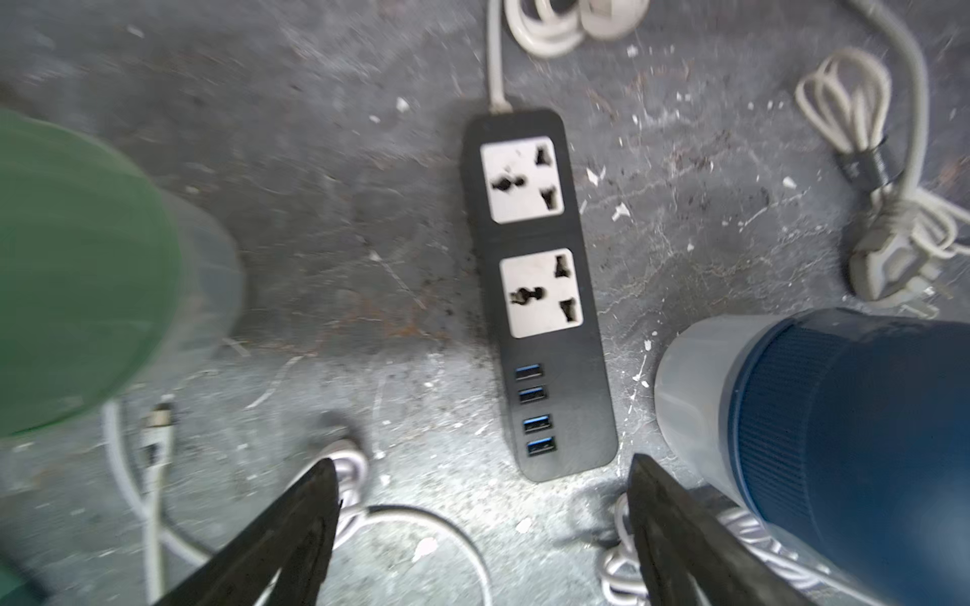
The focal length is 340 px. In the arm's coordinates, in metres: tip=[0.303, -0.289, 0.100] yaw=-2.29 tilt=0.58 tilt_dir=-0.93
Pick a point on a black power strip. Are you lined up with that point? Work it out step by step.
Black power strip: pixel (540, 293)
Going straight down, the gripper lands at: (462, 409)
Offset right in the image ≈ 0.033 m
Offset up in the image ≈ 0.054 m
Image right, in the arm's axes = (cos(yaw), sin(yaw)) = (cos(-2.29), sin(-2.29)) = (-0.659, -0.752)
Image up, in the arm's axes = (-sin(yaw), cos(yaw)) = (0.752, -0.659)
Move = offset right × image right + offset up × image up = 0.033 × (-0.659, -0.752) + 0.054 × (0.752, -0.659) = (0.019, -0.060) m
Goal = tip + move = (0.303, -0.289) + (0.019, -0.060) = (0.322, -0.349) m
Distance to move = √(0.019² + (-0.060)²) = 0.063 m
Lined up (within 0.02 m)? 0.063 ≥ 0.02, so no
